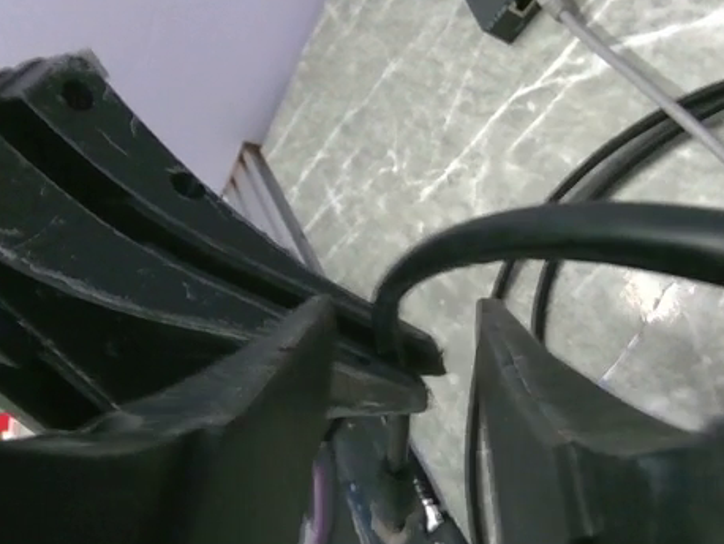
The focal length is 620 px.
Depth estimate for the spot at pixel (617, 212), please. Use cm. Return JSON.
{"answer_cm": 6.9}
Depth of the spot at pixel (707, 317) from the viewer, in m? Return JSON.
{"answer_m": 0.257}
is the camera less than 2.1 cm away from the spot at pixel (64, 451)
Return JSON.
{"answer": false}
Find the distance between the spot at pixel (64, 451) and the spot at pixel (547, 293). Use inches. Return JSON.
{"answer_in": 12.3}
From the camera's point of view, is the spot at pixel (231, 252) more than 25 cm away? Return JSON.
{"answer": false}
